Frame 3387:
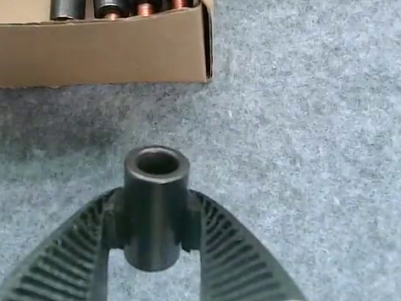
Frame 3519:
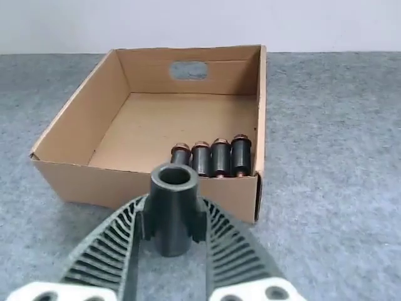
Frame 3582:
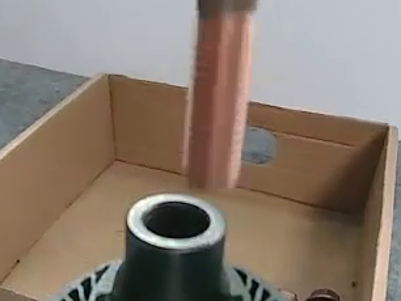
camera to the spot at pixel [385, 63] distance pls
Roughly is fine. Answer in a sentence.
Seen from the camera, the spot at pixel [385, 63] lies at a depth of 43 centimeters.
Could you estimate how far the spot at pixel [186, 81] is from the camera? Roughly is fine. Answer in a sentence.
In camera coordinates, the spot at pixel [186, 81] has a depth of 50 centimeters.
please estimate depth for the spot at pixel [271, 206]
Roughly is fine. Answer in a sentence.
The distance between the lens and the spot at pixel [271, 206] is 36 centimeters.
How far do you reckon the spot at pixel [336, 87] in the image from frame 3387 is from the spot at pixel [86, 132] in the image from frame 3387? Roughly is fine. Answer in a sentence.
The spot at pixel [336, 87] in the image from frame 3387 and the spot at pixel [86, 132] in the image from frame 3387 are 13 centimeters apart.
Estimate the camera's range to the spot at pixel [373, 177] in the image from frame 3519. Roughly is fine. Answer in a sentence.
The range from the camera to the spot at pixel [373, 177] in the image from frame 3519 is 25 centimeters.
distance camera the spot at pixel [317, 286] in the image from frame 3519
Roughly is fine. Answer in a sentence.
From the lens, the spot at pixel [317, 286] in the image from frame 3519 is about 19 centimeters away.
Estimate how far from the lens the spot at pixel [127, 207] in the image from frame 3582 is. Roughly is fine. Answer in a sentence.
The depth of the spot at pixel [127, 207] in the image from frame 3582 is 36 centimeters.
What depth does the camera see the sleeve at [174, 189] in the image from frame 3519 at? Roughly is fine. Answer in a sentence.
The sleeve at [174, 189] in the image from frame 3519 lies at roughly 10 centimeters from the camera.
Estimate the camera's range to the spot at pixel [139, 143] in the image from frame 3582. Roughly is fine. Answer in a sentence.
Measured from the camera, the spot at pixel [139, 143] in the image from frame 3582 is 39 centimeters away.
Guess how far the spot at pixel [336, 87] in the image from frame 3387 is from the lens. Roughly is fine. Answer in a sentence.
Looking through the camera, the spot at pixel [336, 87] in the image from frame 3387 is about 20 centimeters away.
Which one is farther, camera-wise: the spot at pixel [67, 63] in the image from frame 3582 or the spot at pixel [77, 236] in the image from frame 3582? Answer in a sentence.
When the spot at pixel [67, 63] in the image from frame 3582 and the spot at pixel [77, 236] in the image from frame 3582 are compared by camera distance, the farther is the spot at pixel [67, 63] in the image from frame 3582.
